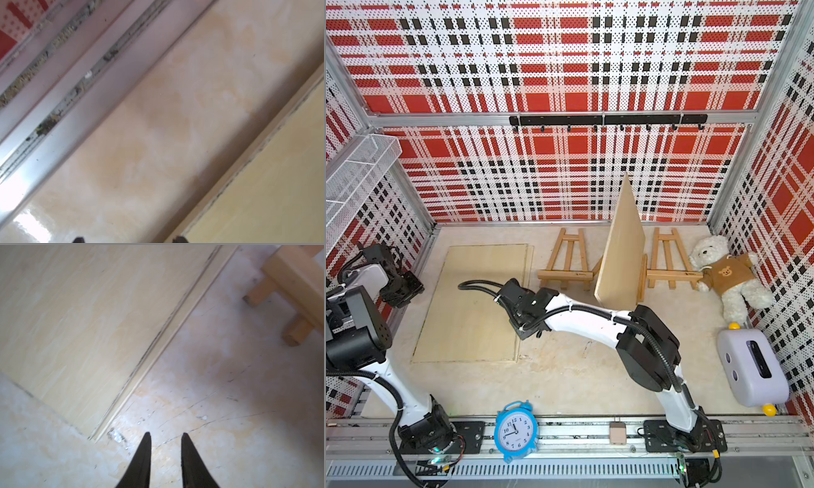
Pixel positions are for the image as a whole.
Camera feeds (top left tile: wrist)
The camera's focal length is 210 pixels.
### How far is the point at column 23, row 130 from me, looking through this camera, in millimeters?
129 mm

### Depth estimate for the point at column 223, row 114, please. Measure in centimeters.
15.0 cm

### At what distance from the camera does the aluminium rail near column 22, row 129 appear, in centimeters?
12.9 cm

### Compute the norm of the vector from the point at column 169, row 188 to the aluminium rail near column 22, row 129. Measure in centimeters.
10.9 cm

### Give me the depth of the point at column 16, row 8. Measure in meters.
0.119 m

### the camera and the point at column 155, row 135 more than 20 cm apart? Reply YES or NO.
NO

